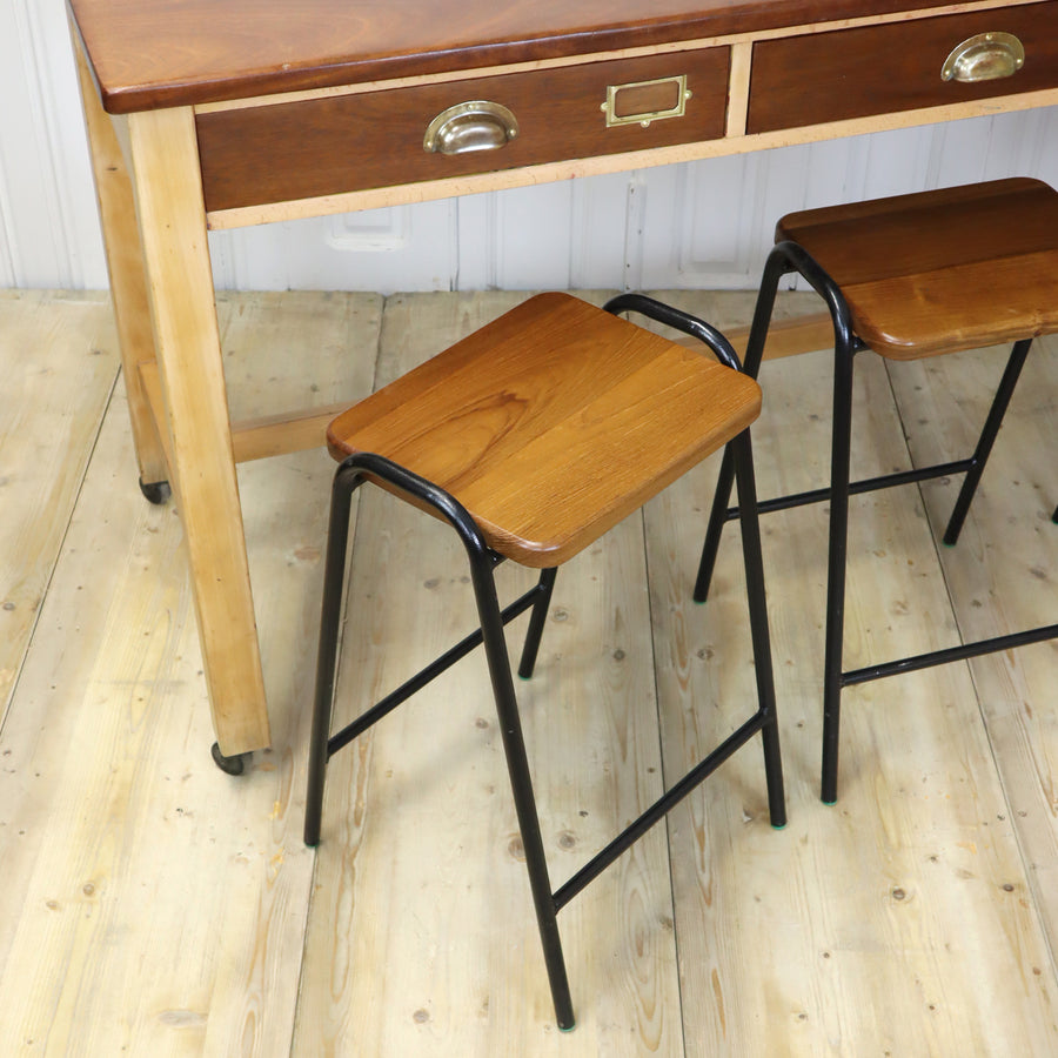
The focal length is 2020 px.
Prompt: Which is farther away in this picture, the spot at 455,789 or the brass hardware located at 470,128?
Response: The spot at 455,789

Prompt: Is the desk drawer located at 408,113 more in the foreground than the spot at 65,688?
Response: Yes

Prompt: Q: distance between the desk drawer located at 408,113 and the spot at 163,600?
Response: 0.81m

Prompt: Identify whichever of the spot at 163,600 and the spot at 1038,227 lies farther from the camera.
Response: The spot at 163,600

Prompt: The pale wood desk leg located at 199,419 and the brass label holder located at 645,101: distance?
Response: 0.50m

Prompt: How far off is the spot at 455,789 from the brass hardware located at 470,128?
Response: 0.71m

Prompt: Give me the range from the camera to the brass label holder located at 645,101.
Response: 1.83m

